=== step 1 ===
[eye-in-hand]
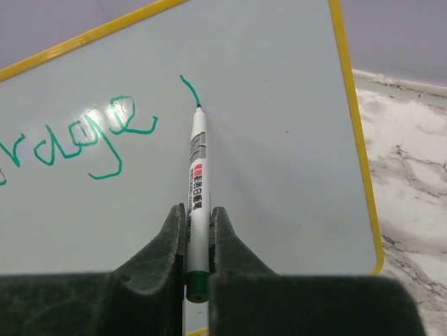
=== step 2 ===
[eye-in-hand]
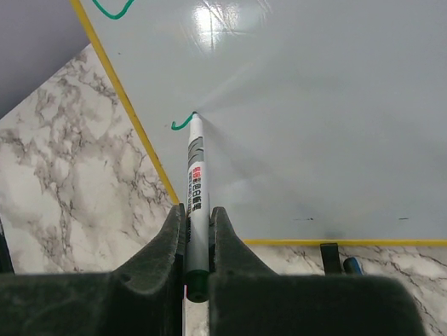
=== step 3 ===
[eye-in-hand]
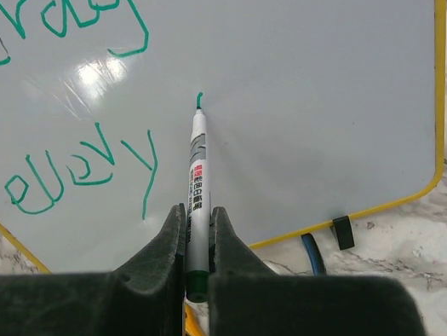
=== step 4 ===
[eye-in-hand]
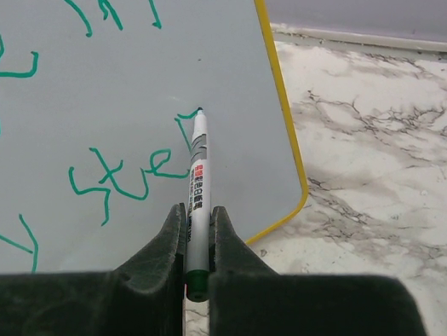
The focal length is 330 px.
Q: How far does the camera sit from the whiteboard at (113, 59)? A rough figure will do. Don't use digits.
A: one hundred eighty-three millimetres
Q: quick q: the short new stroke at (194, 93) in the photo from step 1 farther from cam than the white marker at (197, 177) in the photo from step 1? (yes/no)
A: yes
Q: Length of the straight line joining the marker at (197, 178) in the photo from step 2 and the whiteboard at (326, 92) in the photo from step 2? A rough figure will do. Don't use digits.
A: ninety-one millimetres
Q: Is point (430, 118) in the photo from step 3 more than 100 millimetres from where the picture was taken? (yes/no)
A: yes
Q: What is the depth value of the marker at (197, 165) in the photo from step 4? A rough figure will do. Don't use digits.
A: one hundred sixty-six millimetres
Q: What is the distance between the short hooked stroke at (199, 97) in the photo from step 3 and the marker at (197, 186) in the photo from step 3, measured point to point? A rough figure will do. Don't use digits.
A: eighty-four millimetres
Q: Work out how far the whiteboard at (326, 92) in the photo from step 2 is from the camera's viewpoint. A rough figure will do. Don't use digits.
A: one hundred ninety millimetres
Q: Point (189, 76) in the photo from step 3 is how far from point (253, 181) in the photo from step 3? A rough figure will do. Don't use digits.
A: ninety-two millimetres
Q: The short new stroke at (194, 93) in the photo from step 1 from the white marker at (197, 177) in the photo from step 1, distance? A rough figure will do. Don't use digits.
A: seventy-seven millimetres
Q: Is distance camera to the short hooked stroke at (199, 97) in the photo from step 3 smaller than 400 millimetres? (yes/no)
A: yes
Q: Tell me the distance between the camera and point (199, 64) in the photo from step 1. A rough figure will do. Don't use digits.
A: two hundred four millimetres
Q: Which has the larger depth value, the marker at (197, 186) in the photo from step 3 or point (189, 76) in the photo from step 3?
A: point (189, 76) in the photo from step 3
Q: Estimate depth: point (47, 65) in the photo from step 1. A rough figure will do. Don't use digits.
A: one hundred ninety-eight millimetres
